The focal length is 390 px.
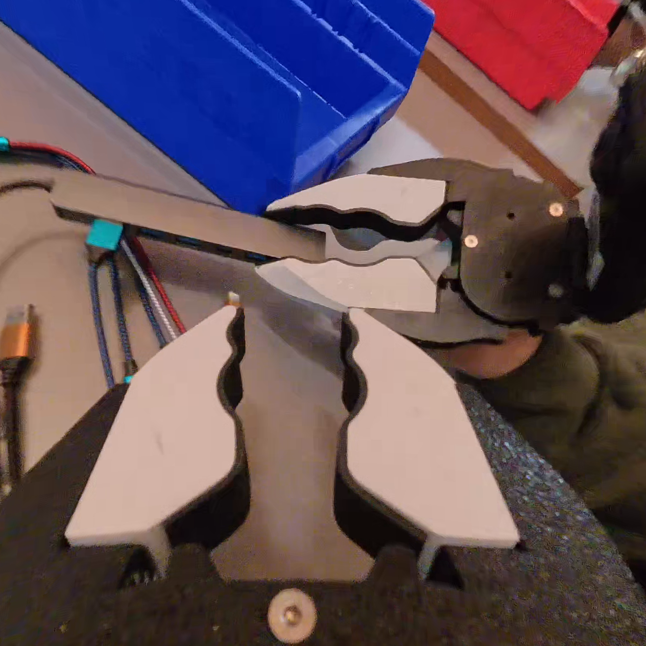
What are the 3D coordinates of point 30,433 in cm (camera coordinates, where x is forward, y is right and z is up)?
(16.5, -13.1, -5.0)

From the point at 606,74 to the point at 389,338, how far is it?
3.418ft

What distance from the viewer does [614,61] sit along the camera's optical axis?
742 mm

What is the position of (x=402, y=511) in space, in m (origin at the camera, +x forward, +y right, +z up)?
(0.065, 0.013, -0.032)

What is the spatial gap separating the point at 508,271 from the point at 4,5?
35.3cm

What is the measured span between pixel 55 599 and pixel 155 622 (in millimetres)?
17

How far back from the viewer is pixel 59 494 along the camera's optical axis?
6.3 cm

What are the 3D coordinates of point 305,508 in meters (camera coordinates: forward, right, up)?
(0.203, -0.010, -0.099)

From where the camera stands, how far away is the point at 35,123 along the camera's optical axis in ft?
0.797

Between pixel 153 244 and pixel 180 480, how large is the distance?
20.5 centimetres

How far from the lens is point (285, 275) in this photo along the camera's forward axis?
19.9cm

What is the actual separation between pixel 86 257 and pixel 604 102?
2.923ft

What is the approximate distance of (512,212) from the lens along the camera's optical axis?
196 mm

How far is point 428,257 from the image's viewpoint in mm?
268

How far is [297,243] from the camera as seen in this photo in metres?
0.214

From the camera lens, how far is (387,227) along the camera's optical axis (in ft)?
0.685

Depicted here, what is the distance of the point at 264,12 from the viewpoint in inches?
14.60
